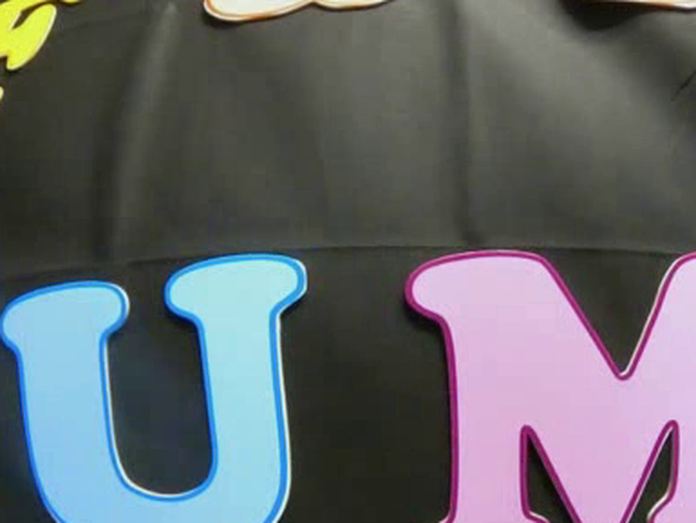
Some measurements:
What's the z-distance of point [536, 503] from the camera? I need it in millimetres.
Depth: 419 millimetres.
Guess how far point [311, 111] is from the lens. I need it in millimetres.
Looks like 547 millimetres.
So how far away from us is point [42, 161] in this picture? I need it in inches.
The depth is 22.6 inches.
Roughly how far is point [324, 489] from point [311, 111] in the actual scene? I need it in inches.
Close to 15.6 inches.
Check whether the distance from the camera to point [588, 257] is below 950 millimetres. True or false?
true
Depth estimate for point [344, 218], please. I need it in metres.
0.510 metres.
